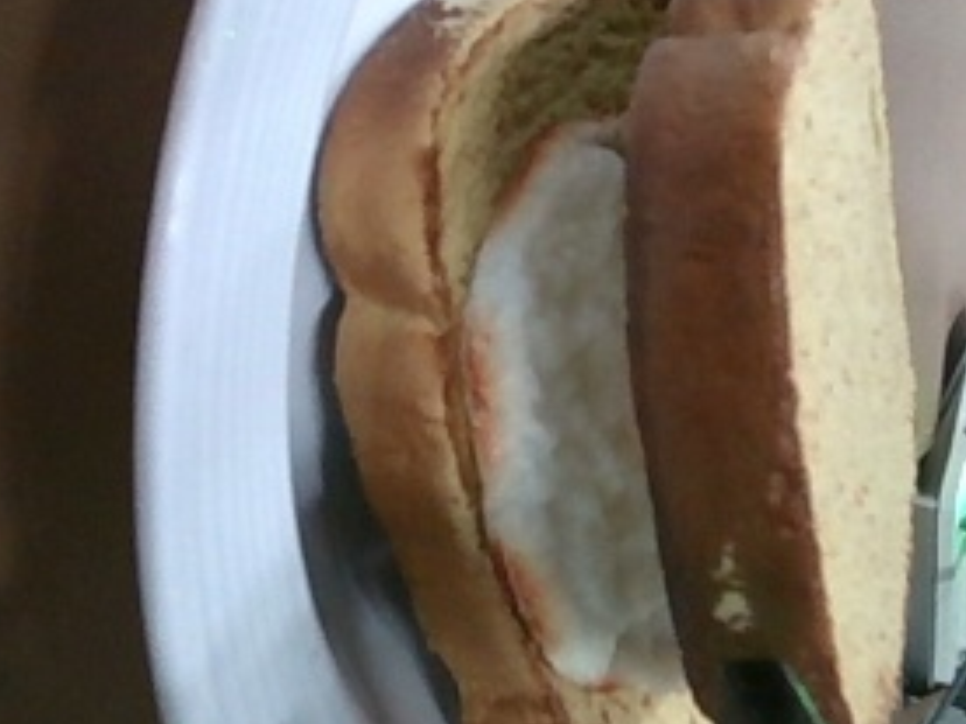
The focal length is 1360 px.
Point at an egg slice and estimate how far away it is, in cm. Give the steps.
Pixel: (537, 417)
Opposite edges: (534, 163), (594, 684)
Size in the image = √((594 - 534)² + (684 - 163)²) = 524 px
Physical size ≈ 7.6 cm
Distance from the camera = focal length · physical size / size in the image = 1360 · 7.6 / 524 = 19.7 cm
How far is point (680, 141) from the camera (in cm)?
15.7
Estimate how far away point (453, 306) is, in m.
0.19
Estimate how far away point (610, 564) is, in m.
0.19
